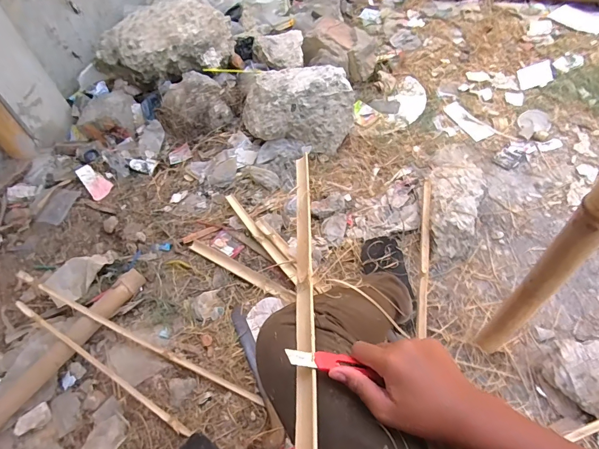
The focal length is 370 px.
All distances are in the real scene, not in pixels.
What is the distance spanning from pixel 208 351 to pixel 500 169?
0.95 metres

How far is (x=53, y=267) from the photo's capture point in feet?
3.30

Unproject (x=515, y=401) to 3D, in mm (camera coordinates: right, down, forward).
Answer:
(407, 334, 693)

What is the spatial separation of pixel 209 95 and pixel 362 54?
1.712 feet

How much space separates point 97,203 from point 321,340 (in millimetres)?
926

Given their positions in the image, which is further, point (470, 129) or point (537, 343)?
point (470, 129)

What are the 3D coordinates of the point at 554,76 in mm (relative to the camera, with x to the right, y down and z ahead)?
(851, -496, 1230)

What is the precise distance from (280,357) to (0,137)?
122.2 centimetres

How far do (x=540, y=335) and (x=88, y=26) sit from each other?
1.66 meters

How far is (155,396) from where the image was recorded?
2.501ft

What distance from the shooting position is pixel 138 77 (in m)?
1.20

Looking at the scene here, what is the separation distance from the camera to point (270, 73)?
3.881ft

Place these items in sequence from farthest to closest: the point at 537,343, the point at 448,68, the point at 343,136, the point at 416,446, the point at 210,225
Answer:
the point at 448,68
the point at 343,136
the point at 210,225
the point at 537,343
the point at 416,446

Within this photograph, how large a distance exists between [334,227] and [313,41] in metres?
0.73

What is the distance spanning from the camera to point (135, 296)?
0.89 meters

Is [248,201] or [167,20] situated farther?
[167,20]

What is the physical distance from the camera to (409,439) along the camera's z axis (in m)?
0.37

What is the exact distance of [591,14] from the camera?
4.591ft

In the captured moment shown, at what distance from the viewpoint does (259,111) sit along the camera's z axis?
1120 millimetres

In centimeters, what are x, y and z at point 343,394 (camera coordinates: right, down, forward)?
(4.7, 18.1, 39.4)

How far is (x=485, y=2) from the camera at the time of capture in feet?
4.82

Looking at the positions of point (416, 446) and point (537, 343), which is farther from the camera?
point (537, 343)

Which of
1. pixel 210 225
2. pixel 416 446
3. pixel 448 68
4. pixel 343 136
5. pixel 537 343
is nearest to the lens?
pixel 416 446
